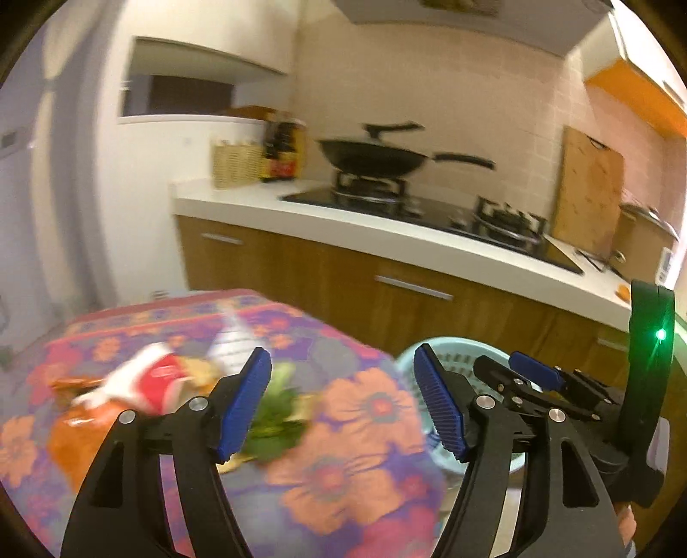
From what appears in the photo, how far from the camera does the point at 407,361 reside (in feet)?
1.31

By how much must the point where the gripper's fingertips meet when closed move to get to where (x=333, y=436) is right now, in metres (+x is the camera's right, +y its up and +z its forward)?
(-0.010, -0.109, 0.089)

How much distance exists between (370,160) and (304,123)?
1.893ft

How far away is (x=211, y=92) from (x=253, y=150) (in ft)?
1.87

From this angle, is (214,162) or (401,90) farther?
(401,90)

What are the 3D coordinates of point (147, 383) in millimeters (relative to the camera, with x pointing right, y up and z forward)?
(-181, -91, 180)

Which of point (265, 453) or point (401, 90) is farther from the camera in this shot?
point (401, 90)

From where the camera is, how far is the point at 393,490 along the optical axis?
17.0cm

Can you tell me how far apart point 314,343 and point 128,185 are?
2.087 ft

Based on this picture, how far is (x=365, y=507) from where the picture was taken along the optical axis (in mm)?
155

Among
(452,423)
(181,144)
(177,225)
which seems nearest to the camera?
(452,423)

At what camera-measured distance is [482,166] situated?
1.918ft

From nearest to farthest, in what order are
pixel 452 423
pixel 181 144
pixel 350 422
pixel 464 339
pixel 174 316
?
pixel 452 423 < pixel 350 422 < pixel 174 316 < pixel 464 339 < pixel 181 144

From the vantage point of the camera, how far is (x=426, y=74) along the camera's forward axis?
0.72 m

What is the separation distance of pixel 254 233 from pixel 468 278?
0.46 m

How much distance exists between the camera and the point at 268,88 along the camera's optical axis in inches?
37.40

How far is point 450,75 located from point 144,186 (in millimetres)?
1079

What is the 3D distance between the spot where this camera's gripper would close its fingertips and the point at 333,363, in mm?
184

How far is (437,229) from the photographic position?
49.3 cm

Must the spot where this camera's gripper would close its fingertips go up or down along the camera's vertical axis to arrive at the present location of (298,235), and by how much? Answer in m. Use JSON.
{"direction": "up", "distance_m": 0.133}

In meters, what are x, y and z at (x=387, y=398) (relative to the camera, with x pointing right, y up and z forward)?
(0.047, -0.124, 0.265)

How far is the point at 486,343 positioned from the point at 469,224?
0.909 ft

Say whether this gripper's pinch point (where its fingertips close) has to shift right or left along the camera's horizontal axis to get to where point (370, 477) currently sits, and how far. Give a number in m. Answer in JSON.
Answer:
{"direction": "right", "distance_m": 0.023}

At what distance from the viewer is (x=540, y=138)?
65.4 cm

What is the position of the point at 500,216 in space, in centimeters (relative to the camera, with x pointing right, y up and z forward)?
(41.9, 17.9, 59.9)

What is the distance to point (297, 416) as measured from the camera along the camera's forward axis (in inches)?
7.76

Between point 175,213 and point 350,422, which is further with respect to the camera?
point 175,213
